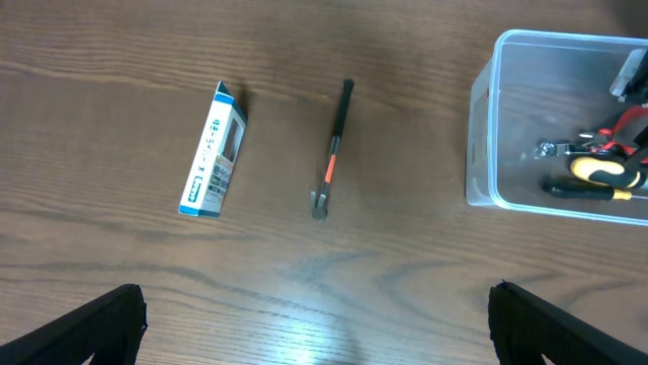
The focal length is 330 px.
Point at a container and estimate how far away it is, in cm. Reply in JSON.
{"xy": [543, 99], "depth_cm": 41.9}
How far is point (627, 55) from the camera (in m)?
0.34
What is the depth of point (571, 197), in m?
0.39
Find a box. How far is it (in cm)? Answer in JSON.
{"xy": [215, 160], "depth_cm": 34.9}
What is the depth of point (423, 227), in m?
0.40
